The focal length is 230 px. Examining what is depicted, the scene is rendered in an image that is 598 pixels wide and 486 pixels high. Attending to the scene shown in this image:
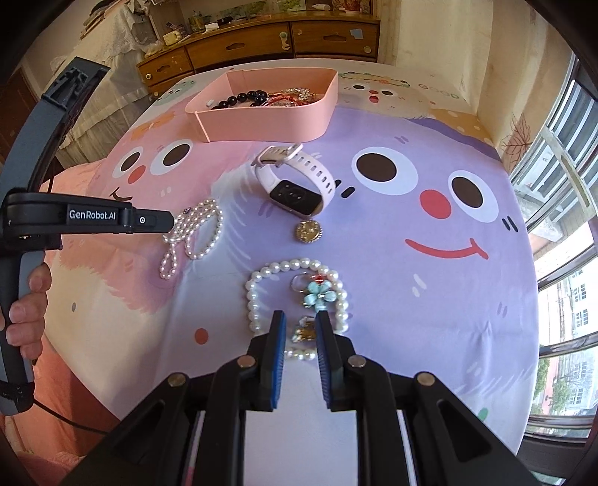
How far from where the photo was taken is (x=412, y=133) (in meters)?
0.222

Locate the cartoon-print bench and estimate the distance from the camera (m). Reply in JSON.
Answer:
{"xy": [449, 299], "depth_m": 0.146}

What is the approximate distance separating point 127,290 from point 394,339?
24.1 cm

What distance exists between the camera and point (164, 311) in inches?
6.53

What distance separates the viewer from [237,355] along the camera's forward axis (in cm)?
14.7

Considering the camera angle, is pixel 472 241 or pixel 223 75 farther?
pixel 223 75

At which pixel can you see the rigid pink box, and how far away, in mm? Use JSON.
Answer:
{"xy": [262, 116], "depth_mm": 199}

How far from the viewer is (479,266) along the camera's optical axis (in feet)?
0.498

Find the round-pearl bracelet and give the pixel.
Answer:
(295, 295)

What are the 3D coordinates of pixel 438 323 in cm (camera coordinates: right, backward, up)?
(10.1, -14.0, -4.8)

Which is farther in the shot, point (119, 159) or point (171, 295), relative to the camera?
point (119, 159)

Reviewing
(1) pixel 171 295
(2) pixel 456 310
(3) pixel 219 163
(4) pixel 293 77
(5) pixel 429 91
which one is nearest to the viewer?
(2) pixel 456 310

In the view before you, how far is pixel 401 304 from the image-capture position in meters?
0.150

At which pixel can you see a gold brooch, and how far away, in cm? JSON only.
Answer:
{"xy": [308, 231], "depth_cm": 17.4}

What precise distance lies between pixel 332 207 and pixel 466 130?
0.259 meters

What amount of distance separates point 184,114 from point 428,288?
431mm

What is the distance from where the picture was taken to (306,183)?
0.201 metres

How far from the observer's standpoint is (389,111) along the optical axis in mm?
245

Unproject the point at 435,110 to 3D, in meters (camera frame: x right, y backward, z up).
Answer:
(0.206, -0.246, 0.223)

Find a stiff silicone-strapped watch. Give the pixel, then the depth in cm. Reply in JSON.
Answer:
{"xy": [295, 183], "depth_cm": 20.2}

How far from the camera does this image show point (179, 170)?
23.4 cm

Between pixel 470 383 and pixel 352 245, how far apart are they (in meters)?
0.148
